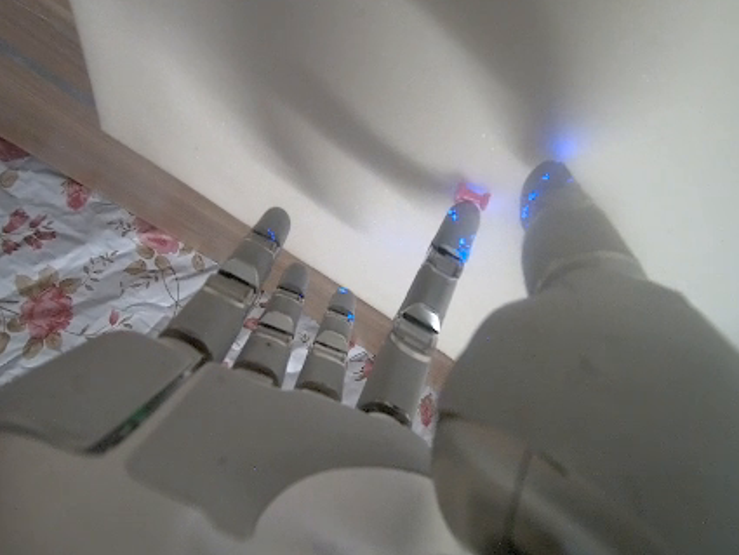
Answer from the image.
Q1. Find the depth of the tiny red pin at column 470, row 195. Use cm. Tell me briefly.
A1. 17.1 cm or so.

Q2. Any idea how far the tiny red pin at column 470, row 195 is from the point at column 626, row 143? Use cm. Tell me briefly.
A2. I'd say 5.8 cm.

Q3. How much more depth does the point at column 51, row 234 have than the point at column 593, row 105? Use cm. Tell me briefly.
A3. It's 34.8 cm deeper.

